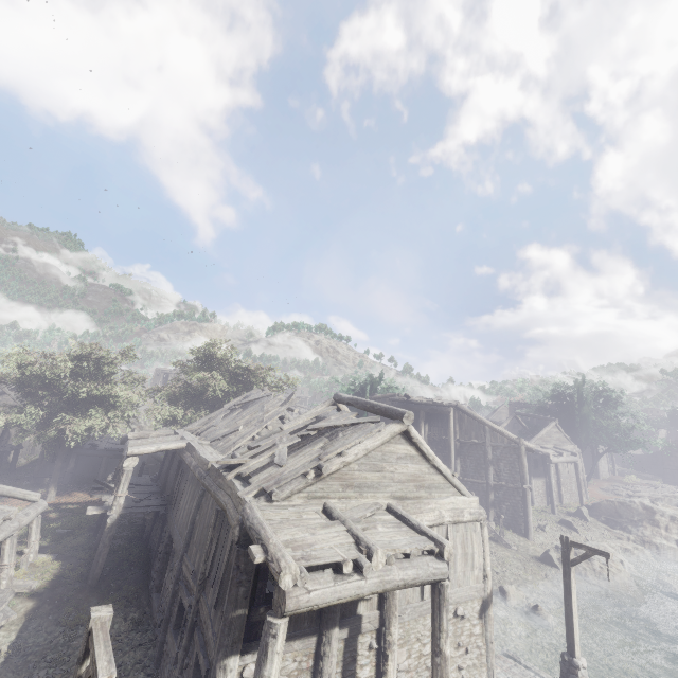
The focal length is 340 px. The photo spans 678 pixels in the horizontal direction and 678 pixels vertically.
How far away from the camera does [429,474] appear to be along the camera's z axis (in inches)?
460

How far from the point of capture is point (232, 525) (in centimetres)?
859

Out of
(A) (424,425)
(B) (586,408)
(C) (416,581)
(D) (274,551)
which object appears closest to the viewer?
(D) (274,551)

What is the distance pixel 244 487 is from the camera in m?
9.41

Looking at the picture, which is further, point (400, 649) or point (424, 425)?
point (424, 425)

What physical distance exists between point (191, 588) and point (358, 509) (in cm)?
573

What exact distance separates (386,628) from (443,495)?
14.2 ft

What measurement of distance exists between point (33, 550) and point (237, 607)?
44.3 ft

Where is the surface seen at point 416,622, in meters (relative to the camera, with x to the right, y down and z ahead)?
(2.39, 8.69, 10.40)

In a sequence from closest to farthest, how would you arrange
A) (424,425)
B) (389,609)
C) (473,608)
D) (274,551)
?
(274,551), (389,609), (473,608), (424,425)

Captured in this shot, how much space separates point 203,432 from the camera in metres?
18.6

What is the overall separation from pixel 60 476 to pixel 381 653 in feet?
103

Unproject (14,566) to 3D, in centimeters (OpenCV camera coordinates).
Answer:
(-1223, 856, 1277)

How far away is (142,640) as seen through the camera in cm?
1238

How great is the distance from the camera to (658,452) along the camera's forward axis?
189ft

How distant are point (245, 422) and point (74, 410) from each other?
51.7 ft

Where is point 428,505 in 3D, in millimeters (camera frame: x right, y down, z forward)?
(3028, 5645, 11469)

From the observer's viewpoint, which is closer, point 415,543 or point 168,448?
point 415,543

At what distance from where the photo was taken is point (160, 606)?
39.1ft

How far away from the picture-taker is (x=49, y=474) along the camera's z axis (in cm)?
2798

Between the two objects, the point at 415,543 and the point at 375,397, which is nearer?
the point at 415,543

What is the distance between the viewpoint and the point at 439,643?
805 cm

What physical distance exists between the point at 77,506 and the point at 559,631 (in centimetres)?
2789
